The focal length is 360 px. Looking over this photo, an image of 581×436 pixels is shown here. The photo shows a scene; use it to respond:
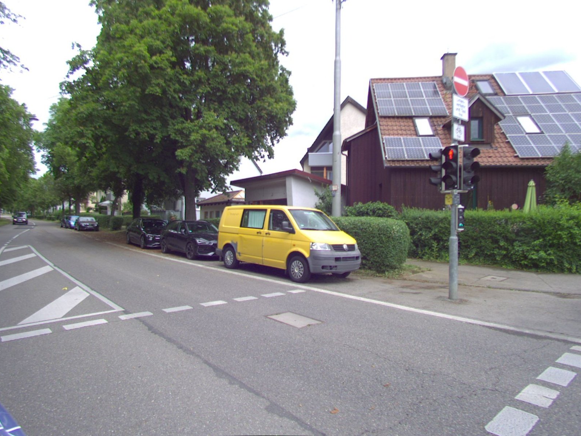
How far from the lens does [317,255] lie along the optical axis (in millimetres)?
8582

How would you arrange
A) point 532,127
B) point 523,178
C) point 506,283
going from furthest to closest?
point 532,127 → point 523,178 → point 506,283

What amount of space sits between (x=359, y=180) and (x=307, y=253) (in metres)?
12.0

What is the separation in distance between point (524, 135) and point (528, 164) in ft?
6.02

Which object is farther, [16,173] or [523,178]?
[16,173]

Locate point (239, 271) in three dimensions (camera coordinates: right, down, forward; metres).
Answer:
(-1.49, 1.51, 10.48)

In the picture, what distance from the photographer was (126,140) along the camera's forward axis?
18.1m

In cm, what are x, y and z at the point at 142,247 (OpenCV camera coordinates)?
(-703, 138, 1687)

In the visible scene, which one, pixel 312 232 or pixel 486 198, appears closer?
pixel 312 232

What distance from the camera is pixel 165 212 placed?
38.3 meters

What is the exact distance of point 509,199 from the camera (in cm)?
1547

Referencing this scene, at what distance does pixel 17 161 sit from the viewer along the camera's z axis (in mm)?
56114

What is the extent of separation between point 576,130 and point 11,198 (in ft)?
250

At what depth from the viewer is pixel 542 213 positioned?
1151 centimetres

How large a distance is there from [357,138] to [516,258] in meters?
10.3

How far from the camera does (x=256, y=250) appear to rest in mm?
10098

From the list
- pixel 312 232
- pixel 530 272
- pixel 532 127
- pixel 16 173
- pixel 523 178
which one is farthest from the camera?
pixel 16 173

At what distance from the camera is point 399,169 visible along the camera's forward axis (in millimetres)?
15828

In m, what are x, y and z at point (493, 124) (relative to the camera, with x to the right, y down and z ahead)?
(8.77, -3.95, 16.17)

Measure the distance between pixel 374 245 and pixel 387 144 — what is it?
23.4ft

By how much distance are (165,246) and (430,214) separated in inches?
426

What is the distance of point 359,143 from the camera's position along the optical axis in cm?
1993

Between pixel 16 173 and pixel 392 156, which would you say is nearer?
pixel 392 156
